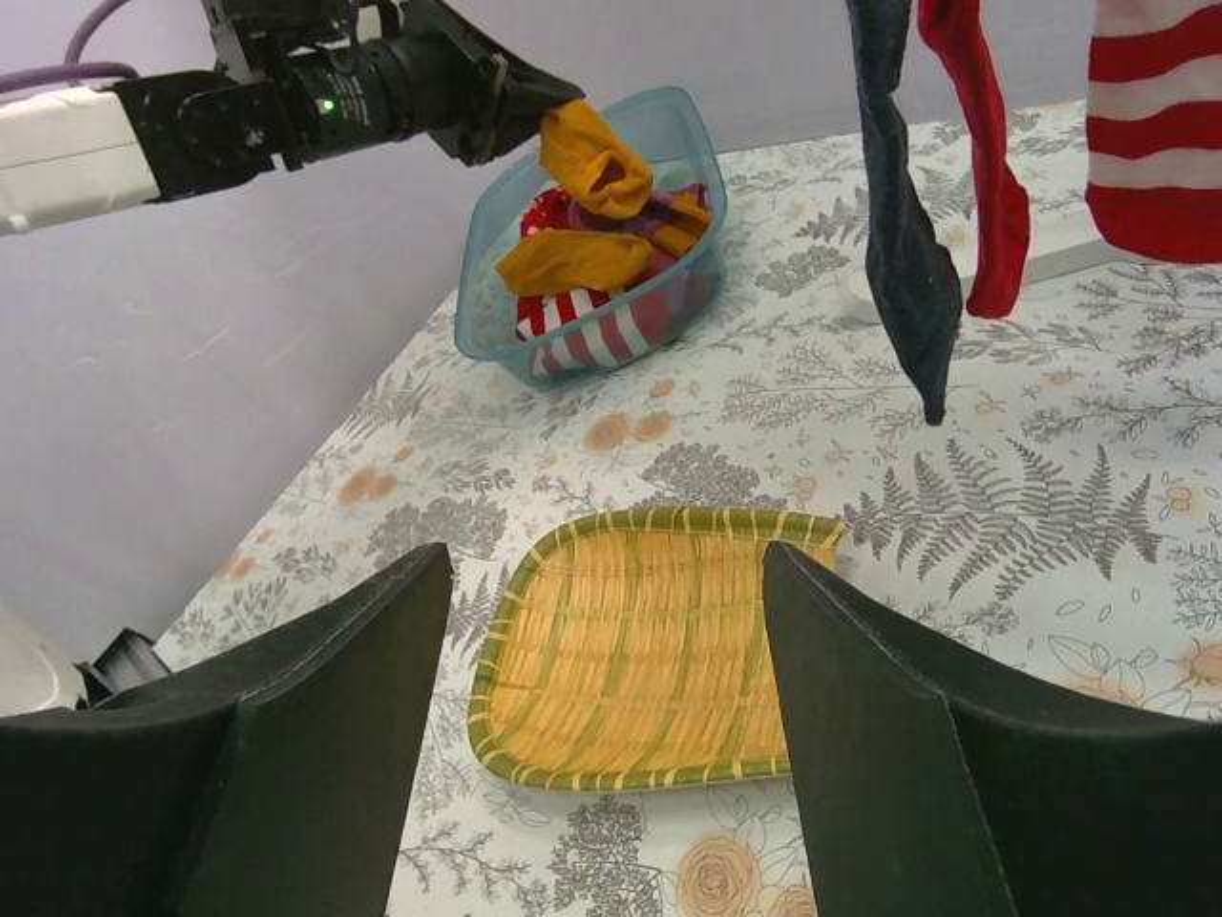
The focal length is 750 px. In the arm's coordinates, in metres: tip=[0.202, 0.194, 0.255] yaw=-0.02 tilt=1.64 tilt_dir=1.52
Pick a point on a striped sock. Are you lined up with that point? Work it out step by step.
Striped sock: pixel (1156, 134)
Where the gripper would land, going straight down: (901, 883)
Offset right in the picture: about 0.172 m
Offset up in the picture: about 0.170 m
Picture right, in the arm's axes = (cos(yaw), sin(yaw)) = (cos(-0.02), sin(-0.02)) = (1.000, -0.020)
Picture up, in the arm's axes = (-sin(yaw), cos(yaw)) = (0.020, 1.000)
Move = offset right * picture right + offset up * picture up = 0.172 * (1.000, -0.020) + 0.170 * (0.020, 1.000) = (0.175, 0.167) m
Goal = tip + move = (0.202, 0.194) + (0.175, 0.167) = (0.377, 0.361) m
Distance to move = sqrt(0.175^2 + 0.167^2) = 0.242 m
Lined up (within 0.02 m)? 0.242 >= 0.02, so no
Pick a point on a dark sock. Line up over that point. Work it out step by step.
Dark sock: pixel (902, 230)
Where the gripper would land, going straight down: (901, 883)
Offset right in the picture: about 0.081 m
Offset up in the picture: about 0.115 m
Picture right, in the arm's axes = (cos(yaw), sin(yaw)) = (cos(-0.02), sin(-0.02)) = (1.000, -0.020)
Picture up, in the arm's axes = (-sin(yaw), cos(yaw)) = (0.020, 1.000)
Move = offset right * picture right + offset up * picture up = 0.081 * (1.000, -0.020) + 0.115 * (0.020, 1.000) = (0.083, 0.113) m
Goal = tip + move = (0.202, 0.194) + (0.083, 0.113) = (0.285, 0.307) m
Distance to move = sqrt(0.083^2 + 0.113^2) = 0.140 m
Lined up before the move (within 0.02 m)? 0.140 >= 0.02, so no
